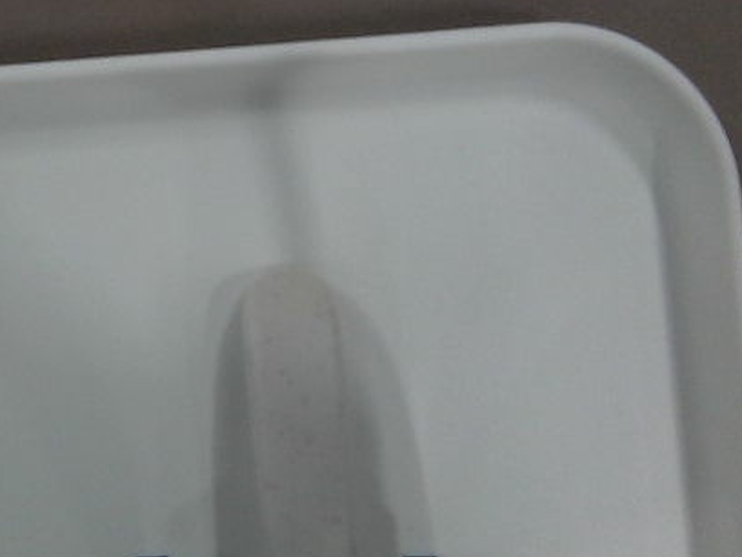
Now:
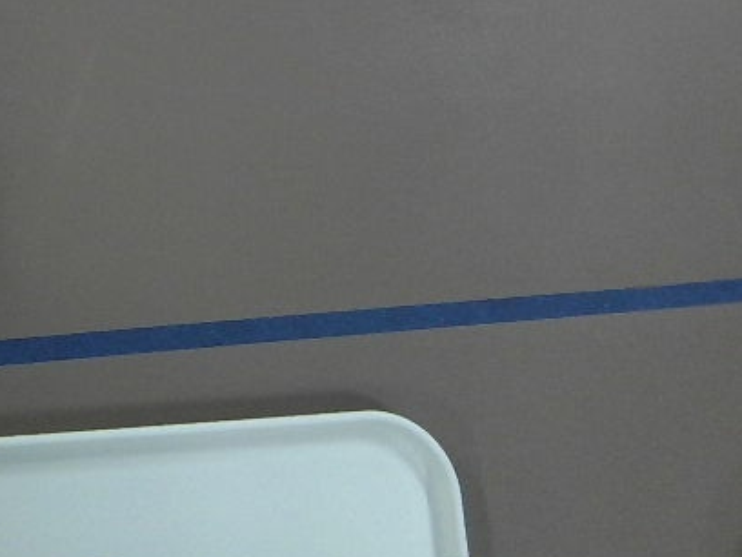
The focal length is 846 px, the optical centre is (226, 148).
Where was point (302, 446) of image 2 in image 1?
[403, 107]
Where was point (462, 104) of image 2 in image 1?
out of view
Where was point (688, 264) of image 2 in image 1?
out of view
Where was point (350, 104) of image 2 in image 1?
out of view
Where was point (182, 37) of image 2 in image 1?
out of view
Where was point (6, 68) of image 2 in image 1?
out of view
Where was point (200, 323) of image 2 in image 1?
out of view
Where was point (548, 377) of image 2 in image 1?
out of view
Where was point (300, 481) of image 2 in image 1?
[400, 171]
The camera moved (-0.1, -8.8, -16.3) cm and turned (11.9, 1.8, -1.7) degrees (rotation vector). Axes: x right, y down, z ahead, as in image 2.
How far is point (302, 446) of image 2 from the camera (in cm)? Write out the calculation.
Same point in image 1: (403, 107)
Lens distortion: small
Corrected for the turn = (403, 107) rotated by (-11.9, -1.8, 1.7) degrees = (376, 289)
Parallax in y = 289 - 446 = -157 px
Pixels from centre = 289 - 148 = 141 px
Depth = (focal length × move down - pixels from centre × move ahead) / parallax = (846 × (-8.8) - 141 × (-16.3)) / (-157) = (-7444.8 - (-2298.3)) / (-157) = -5146.5 / (-157) = 32.8 cm
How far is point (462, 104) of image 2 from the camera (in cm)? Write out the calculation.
Same point in image 1: out of view, so can't triangulate
Estimated depth ≈ 37.0 cm
